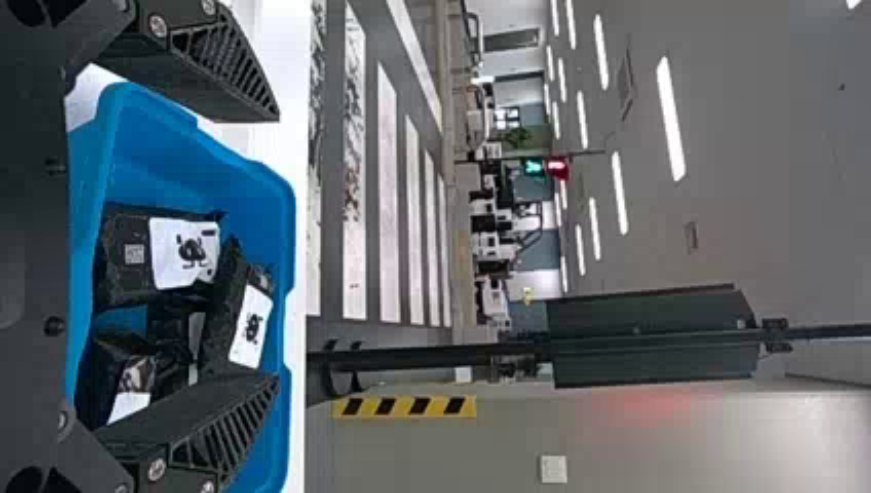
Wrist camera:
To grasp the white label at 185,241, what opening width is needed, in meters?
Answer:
0.053 meters
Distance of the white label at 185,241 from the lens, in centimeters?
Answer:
36.8 centimeters
